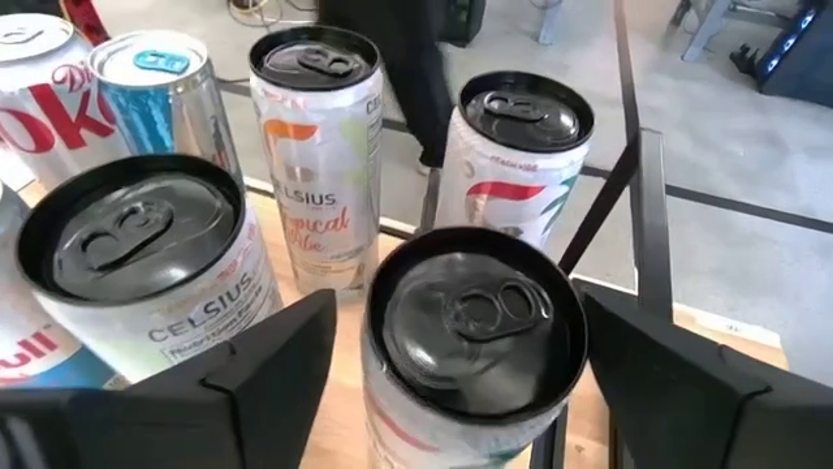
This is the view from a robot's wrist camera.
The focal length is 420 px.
Compared with the jaws, is the round metal can at <522, 117> on the left or the right? Reply in plain English.
=> In the photo, the round metal can at <522, 117> is found to the right of the gripper.
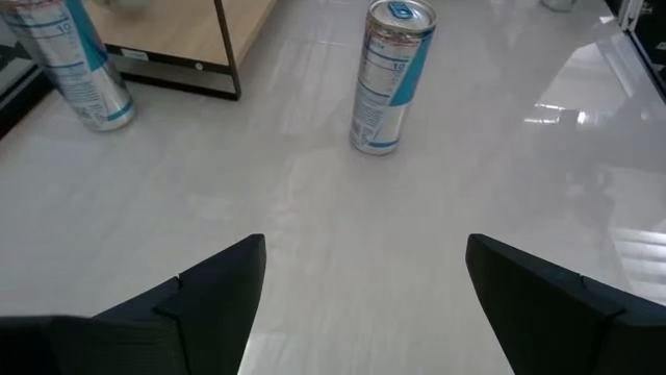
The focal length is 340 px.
Compared with the jaws, is the can at <49, 24> on the left or the right? Reply in plain English.
=> In the photo, the can at <49, 24> is found to the left of the gripper.
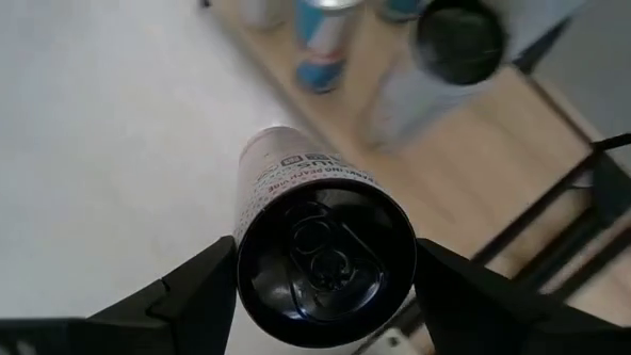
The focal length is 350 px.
Compared with the jaws, is the round metal can at <264, 16> on the left or the right? Reply in plain English.
=> In the photo, the round metal can at <264, 16> is found to the left of the gripper.
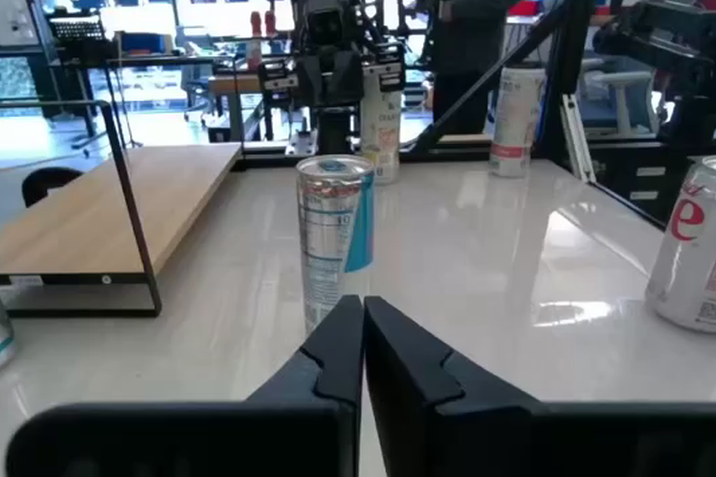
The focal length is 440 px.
Compared with the jaws, is the round metal can at <696, 286> on the left or the right? Reply in plain English.
=> In the photo, the round metal can at <696, 286> is found to the right of the gripper.
